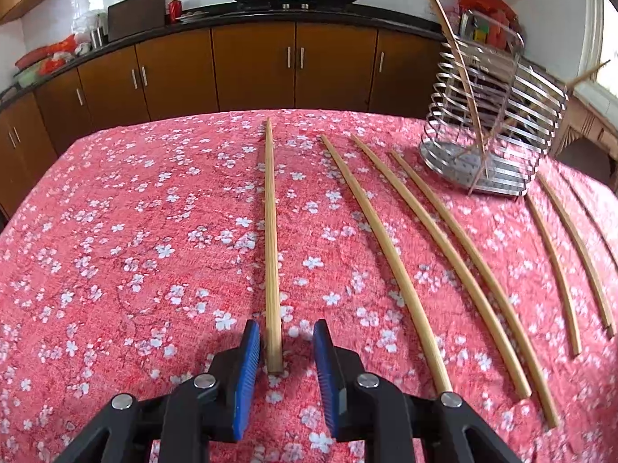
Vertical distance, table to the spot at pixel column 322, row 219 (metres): 0.00
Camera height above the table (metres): 0.12
